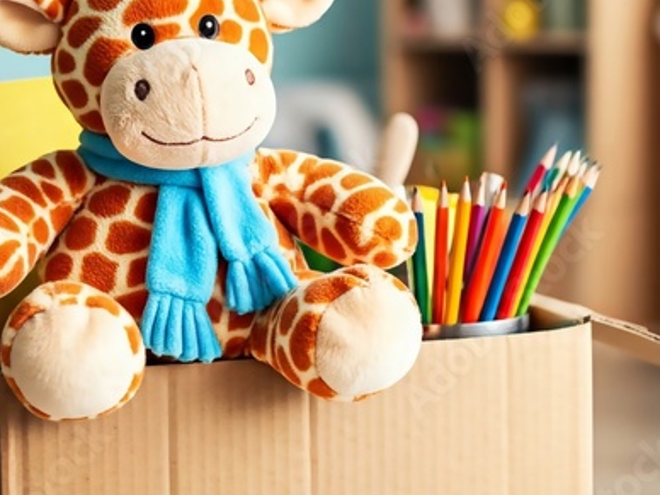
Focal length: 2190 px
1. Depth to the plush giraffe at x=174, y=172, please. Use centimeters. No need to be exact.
105 cm
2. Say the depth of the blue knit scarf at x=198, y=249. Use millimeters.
1043 mm
